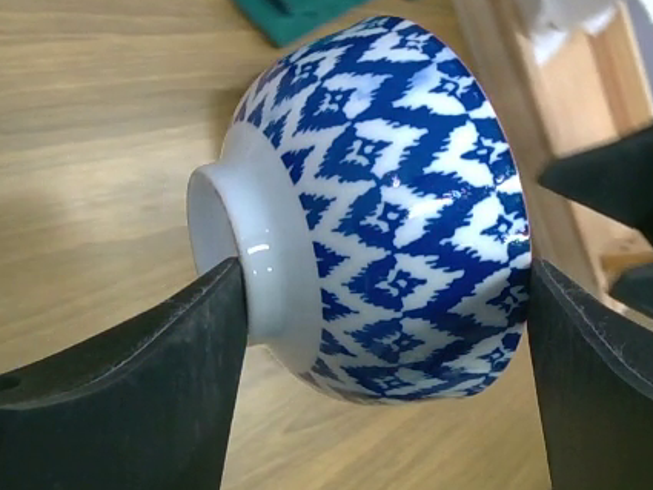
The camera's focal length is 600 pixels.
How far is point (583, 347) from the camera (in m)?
0.093
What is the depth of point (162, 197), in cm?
33.5
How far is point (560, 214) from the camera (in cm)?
55.3
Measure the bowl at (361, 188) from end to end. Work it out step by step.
True span: about 9.2 cm
Edge pixels: (289, 53), (432, 397)
Span in the image = sqrt((432 - 289)^2 + (397 - 53)^2) = 373 px
